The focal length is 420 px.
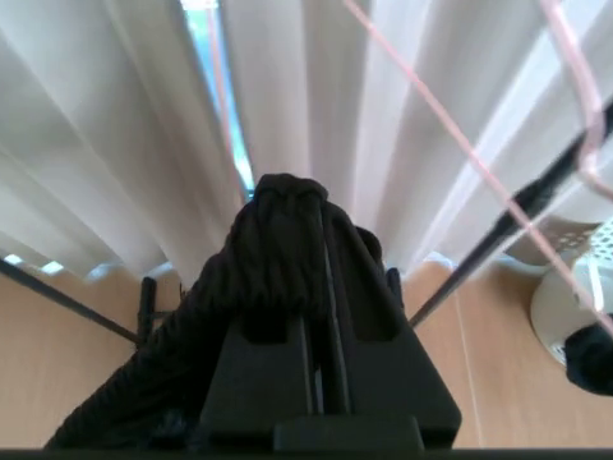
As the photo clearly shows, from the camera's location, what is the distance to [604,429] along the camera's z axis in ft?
3.674

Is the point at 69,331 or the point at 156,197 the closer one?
the point at 156,197

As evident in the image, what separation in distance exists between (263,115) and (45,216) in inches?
27.99

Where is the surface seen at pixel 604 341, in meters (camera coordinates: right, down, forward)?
(0.606, 0.228, 0.894)

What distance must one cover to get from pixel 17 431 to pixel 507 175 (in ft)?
4.741

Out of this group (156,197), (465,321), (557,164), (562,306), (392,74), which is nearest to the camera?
(557,164)

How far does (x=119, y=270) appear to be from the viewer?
53.26 inches

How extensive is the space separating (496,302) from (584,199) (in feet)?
1.388

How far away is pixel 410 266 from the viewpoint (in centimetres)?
121.0

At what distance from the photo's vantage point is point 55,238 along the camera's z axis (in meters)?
1.095

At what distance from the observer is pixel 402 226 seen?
104.5 centimetres

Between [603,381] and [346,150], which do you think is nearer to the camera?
[346,150]

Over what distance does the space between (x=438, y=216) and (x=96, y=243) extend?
956 mm

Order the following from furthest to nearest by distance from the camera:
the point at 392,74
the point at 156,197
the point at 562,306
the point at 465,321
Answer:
the point at 465,321 → the point at 562,306 → the point at 156,197 → the point at 392,74

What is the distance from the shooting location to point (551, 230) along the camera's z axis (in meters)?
1.108

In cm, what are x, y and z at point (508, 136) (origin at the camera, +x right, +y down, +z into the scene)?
(36.5, -17.0, 78.5)

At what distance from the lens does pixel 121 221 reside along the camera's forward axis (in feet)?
3.261

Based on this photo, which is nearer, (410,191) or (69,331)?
(410,191)

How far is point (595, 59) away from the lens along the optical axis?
59.9cm

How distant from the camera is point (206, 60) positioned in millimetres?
520

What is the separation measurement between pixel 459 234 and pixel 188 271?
2.475ft

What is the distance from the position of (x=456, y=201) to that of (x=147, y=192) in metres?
0.647

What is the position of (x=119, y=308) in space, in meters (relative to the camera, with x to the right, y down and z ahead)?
(-0.605, 0.254, 1.298)
